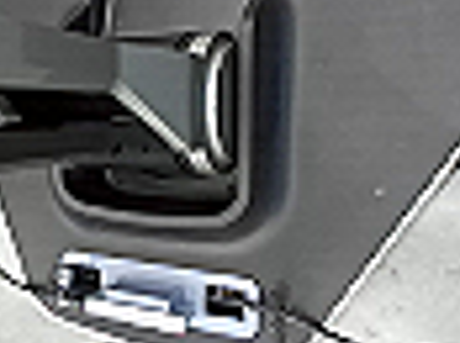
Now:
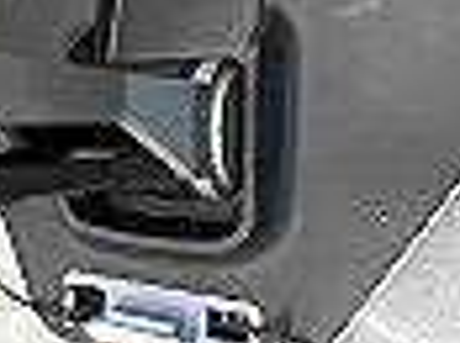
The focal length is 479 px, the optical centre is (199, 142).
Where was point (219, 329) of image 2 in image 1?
[214, 304]
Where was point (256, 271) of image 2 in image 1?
[253, 246]
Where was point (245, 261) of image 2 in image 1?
[242, 235]
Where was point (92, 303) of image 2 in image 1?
[87, 282]
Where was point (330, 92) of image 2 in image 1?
[325, 66]
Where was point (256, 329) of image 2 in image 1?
[251, 303]
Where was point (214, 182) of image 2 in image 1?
[208, 154]
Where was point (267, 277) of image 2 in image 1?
[263, 251]
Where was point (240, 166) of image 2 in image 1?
[235, 140]
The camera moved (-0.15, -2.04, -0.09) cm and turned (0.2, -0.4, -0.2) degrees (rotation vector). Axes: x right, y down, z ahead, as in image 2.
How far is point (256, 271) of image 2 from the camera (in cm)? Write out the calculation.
Match in image 1: (253, 246)
Lens distortion: small
Corrected for the turn = (253, 246) rotated by (-0.2, 0.4, 0.2) degrees = (256, 248)
Disparity in y = 248 - 271 = -23 px
Pixels from centre = 248 - 142 = 106 px
Depth = (focal length * move down - pixels from centre * move ahead) / disparity = (479 * (-2.04) - 106 * (-0.09)) / (-23) = (-977.16 - (-9.54)) / (-23) = -967.62 / (-23) = 42.1 cm
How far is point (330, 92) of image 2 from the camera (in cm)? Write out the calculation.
Match in image 1: (325, 66)
Lens distortion: small
Corrected for the turn = (325, 66) rotated by (-0.2, 0.4, 0.2) degrees = (329, 68)
Disparity in y = 68 - 92 = -24 px
Pixels from centre = 68 - 142 = -74 px
Depth = (focal length * move down - pixels from centre * move ahead) / disparity = (479 * (-2.04) - (-74) * (-0.09)) / (-24) = (-977.16 - 6.66) / (-24) = -983.82 / (-24) = 41.0 cm
